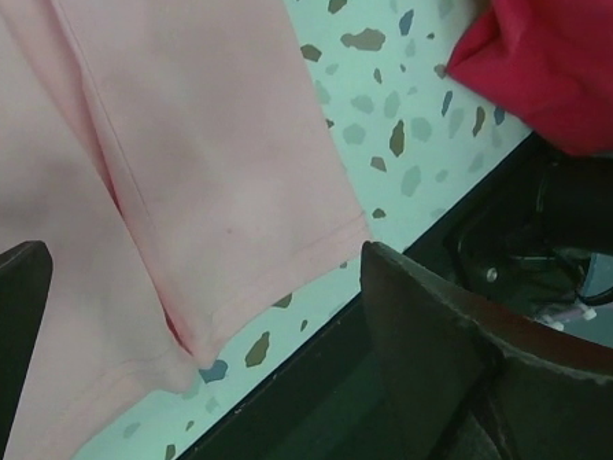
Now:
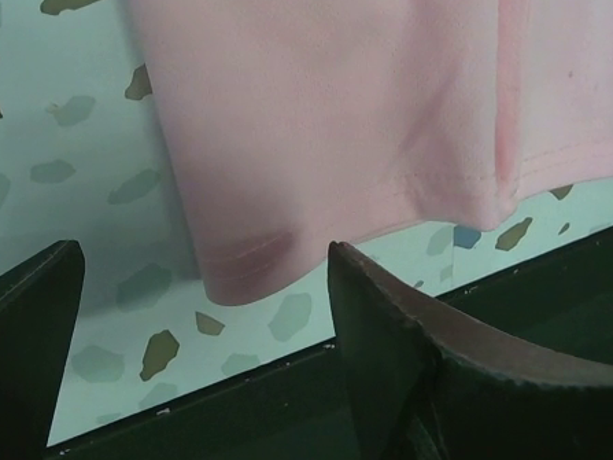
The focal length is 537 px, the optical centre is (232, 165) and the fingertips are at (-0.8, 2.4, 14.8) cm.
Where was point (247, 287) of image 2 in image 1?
out of view
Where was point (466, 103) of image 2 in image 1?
[131, 304]
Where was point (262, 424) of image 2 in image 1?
out of view
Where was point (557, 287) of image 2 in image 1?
[321, 370]
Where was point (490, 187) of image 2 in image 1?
[168, 362]
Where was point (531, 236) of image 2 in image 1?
[275, 344]
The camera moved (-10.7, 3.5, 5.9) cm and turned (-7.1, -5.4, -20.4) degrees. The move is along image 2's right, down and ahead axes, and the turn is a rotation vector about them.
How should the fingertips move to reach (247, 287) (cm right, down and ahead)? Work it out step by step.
Same point in image 1: out of view, so can't triangulate
Estimated depth ≈ 16.7 cm
Right of the camera = (x − centre x) × depth / focal length = (247 − 232) × 16.7 / 537 = 0.5 cm
Down from the camera = (y − centre y) × depth / focal length = (287 − 165) × 16.7 / 537 = 3.8 cm
Offset = (right, down, depth) − fingertips = (0.5, 3.8, 16.7) − (-0.8, 2.4, 14.8) = (1.3, 1.4, 1.9) cm
Between the fingers? no
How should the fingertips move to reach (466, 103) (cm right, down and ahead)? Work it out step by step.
Same point in image 1: (131, 304)
Lens distortion: small
Corrected for the turn = (131, 304) rotated by (7.1, 5.4, 20.4) degrees = (154, 201)
Disparity in x = 154 − 466 = -312 px
Pixels from centre = 154 − 232 = -78 px
Depth = (focal length × move right − pixels from centre × move ahead) / disparity = (537 × (-10.7) − (-78) × 5.9) / (-312) = (-5745.9 − (-460.2)) / (-312) = -5285.7 / (-312) = 16.9 cm
Right of the camera = (x − centre x) × depth / focal length = (466 − 232) × 16.9 / 537 = 7.4 cm
Down from the camera = (y − centre y) × depth / focal length = (103 − 165) × 16.9 / 537 = -2.0 cm
Offset = (right, down, depth) − fingertips = (7.4, -2.0, 16.9) − (-0.8, 2.4, 14.8) = (8.2, -4.4, 2.1) cm
Between the fingers? no
